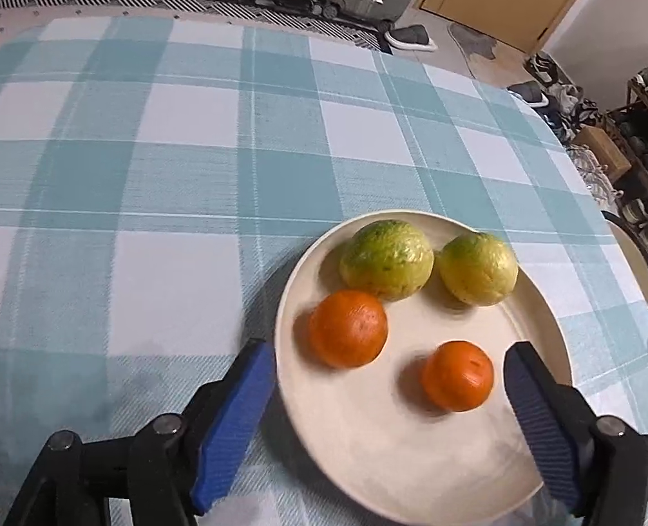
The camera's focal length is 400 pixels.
Tell me the distance from the camera to the cream plate at column 400, row 475.
22 cm.
Can you measure the spot at pixel column 604, row 80 to the cream plate at column 400, row 475?
272 cm.
How far away from the viewer does the spot at pixel column 635, row 390 sit?
31 cm.
From this vantage point, how far off is the spot at pixel column 356, row 300?
23 cm.
depth from camera for the spot at pixel column 139, row 43
36 cm.
